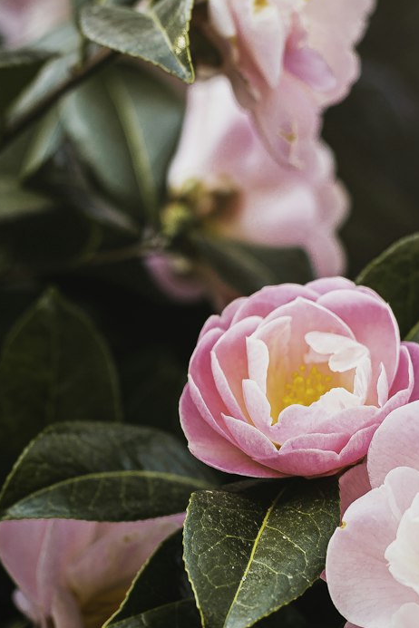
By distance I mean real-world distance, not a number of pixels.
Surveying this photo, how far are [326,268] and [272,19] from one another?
0.25 meters

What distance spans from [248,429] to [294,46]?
0.19 m

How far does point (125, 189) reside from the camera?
71 cm

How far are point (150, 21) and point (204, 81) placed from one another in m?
0.10

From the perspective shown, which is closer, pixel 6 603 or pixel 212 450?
pixel 212 450

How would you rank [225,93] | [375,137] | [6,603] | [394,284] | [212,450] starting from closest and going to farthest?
1. [212,450]
2. [394,284]
3. [6,603]
4. [225,93]
5. [375,137]

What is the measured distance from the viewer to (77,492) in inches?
18.4

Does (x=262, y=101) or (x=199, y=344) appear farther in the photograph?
(x=262, y=101)

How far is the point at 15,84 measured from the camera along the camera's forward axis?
0.60 metres

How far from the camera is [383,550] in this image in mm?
404

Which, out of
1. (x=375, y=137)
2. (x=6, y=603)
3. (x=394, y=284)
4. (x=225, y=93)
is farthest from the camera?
(x=375, y=137)

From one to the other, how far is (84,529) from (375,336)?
15 centimetres

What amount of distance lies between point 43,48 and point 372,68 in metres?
0.47

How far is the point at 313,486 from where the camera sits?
45 cm

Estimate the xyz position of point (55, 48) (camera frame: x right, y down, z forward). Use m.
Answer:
(-0.08, -0.14, 0.62)

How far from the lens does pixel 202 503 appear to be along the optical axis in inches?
17.0

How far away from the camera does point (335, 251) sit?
722mm

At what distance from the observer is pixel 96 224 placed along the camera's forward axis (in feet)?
2.34

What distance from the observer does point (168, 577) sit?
453mm

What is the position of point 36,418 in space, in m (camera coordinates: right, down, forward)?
(-0.08, 0.05, 0.58)

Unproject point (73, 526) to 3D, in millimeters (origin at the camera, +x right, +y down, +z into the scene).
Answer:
(-56, 88, 502)

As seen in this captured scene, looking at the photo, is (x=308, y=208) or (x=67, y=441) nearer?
(x=67, y=441)

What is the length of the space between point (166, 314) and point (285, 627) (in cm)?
40
